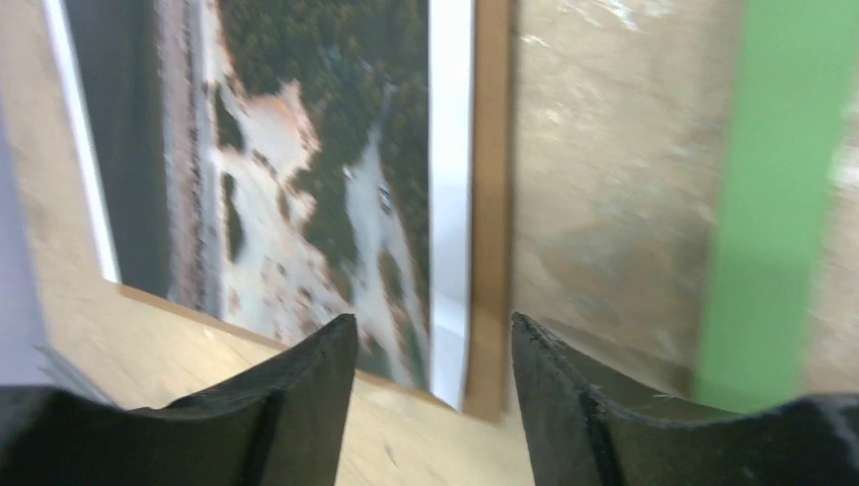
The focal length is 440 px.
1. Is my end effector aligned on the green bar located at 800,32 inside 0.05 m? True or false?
false
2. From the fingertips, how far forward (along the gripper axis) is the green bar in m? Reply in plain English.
The along-axis distance from the fingertips to the green bar works out to 0.011 m.
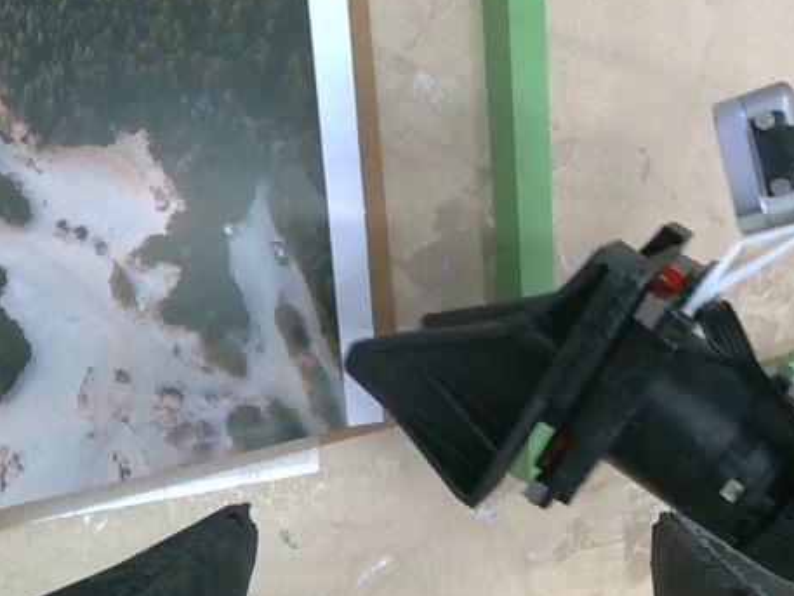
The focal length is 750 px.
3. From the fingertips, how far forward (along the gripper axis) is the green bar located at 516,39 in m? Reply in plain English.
The along-axis distance from the fingertips to the green bar located at 516,39 works out to 0.252 m.
